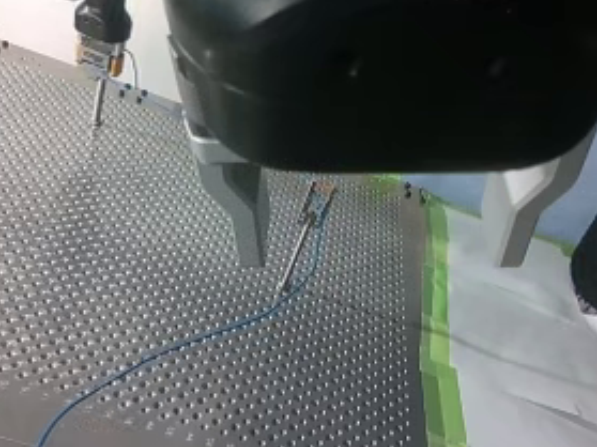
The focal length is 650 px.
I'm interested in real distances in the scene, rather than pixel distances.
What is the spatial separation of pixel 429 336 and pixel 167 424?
0.38 m

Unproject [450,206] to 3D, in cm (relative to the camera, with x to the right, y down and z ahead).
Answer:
(28.3, -3.2, 119.7)

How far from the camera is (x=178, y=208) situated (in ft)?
3.03

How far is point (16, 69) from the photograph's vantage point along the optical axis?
1.08 metres

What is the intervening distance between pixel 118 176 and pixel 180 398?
1.272 feet

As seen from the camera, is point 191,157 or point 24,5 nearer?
point 191,157

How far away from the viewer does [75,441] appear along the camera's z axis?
1.972ft

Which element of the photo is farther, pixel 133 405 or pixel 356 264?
pixel 356 264

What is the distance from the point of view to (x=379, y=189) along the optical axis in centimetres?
115.5

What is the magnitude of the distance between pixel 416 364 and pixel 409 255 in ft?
0.78

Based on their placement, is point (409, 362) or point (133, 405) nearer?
point (133, 405)

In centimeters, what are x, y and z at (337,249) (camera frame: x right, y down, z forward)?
(5.8, 3.8, 96.8)

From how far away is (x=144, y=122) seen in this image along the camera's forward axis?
1079 millimetres

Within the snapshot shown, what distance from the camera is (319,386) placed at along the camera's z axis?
2.436ft

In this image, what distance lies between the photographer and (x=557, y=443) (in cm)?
79.5

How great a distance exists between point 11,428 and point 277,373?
273mm

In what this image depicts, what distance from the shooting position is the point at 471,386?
825 millimetres
